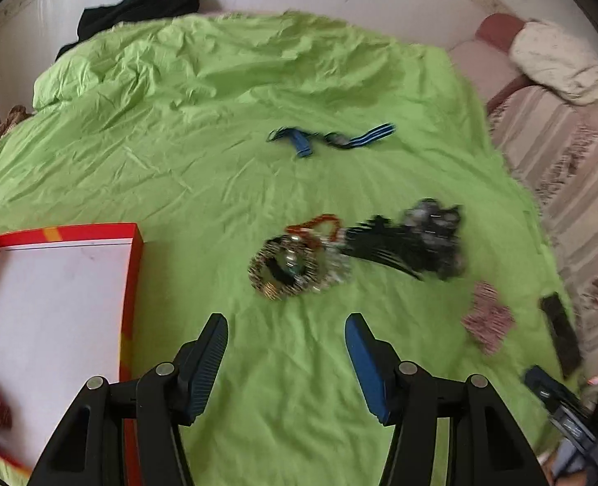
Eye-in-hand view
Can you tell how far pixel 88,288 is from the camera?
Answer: Approximately 18.3 cm.
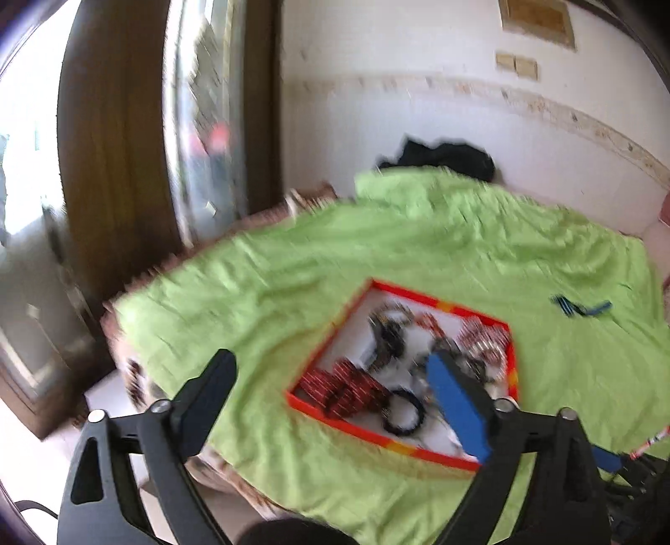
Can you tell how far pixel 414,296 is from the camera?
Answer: Approximately 43.1 cm.
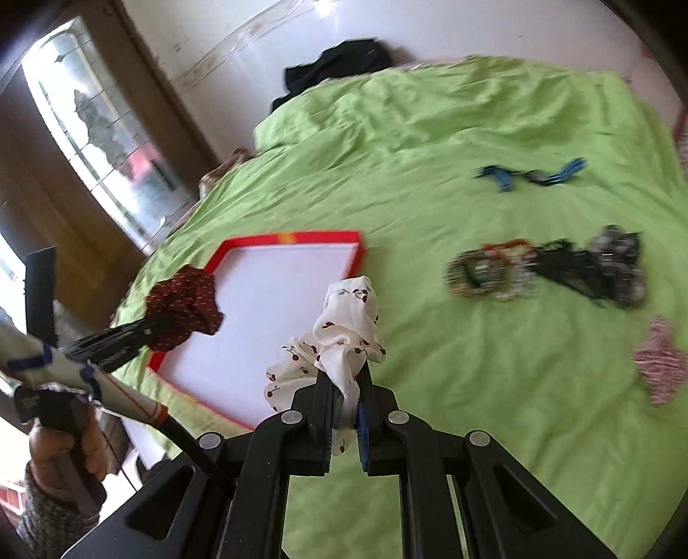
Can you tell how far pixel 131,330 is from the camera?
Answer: Approximately 15.6 cm.
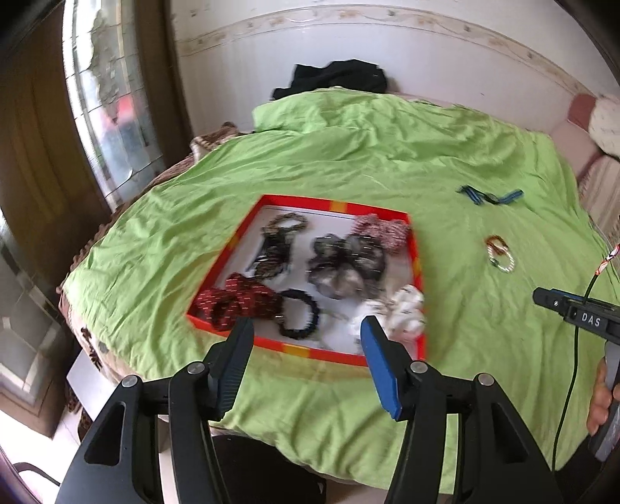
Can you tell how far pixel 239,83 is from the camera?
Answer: Approximately 87.4 cm.
